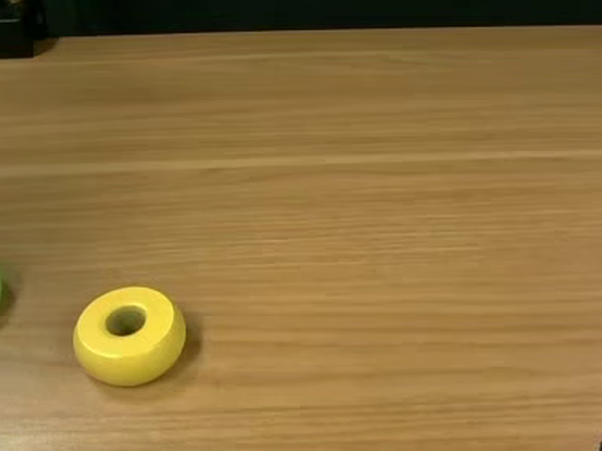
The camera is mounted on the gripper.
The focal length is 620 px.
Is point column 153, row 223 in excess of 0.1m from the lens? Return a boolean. true
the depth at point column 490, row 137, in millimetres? 438mm
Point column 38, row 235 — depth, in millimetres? 352mm
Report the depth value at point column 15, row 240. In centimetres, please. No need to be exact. 35cm
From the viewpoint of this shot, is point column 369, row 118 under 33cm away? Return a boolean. false
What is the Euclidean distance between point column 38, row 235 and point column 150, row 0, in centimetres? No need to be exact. 40cm
